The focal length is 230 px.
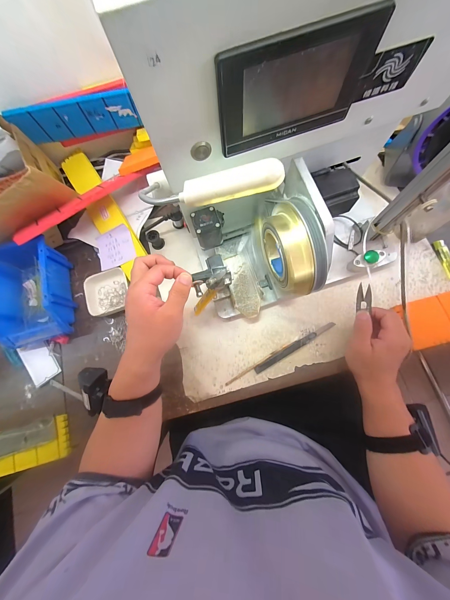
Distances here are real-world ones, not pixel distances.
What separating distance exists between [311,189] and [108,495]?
0.437m

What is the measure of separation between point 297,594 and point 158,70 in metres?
0.427

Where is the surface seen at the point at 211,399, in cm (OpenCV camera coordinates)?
(-2.5, 17.6, 40.2)

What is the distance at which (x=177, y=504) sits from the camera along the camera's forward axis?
0.276m

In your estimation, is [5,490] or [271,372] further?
[5,490]

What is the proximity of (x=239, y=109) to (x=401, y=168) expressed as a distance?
1.363 ft

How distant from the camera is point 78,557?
20.8cm

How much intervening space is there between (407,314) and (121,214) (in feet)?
1.878

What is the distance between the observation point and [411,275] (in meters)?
0.430

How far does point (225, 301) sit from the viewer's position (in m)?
0.412

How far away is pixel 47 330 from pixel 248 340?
0.360 metres

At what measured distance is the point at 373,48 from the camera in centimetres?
18.6

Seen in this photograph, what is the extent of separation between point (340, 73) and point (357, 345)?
328mm

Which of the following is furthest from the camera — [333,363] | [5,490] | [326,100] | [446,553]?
[5,490]

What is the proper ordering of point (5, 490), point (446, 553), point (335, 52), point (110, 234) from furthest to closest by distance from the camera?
point (5, 490)
point (110, 234)
point (446, 553)
point (335, 52)

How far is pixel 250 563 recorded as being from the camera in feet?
0.700

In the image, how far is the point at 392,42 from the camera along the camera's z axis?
187mm

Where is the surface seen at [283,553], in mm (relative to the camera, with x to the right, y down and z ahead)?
(57, 248, 221)

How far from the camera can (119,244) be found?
0.443 meters

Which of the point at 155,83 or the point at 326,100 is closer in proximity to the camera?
the point at 155,83

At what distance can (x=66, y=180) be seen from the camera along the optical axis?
0.503m

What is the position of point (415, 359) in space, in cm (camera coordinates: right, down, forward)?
(84.2, 26.2, 100.2)

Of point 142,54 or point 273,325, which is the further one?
point 273,325
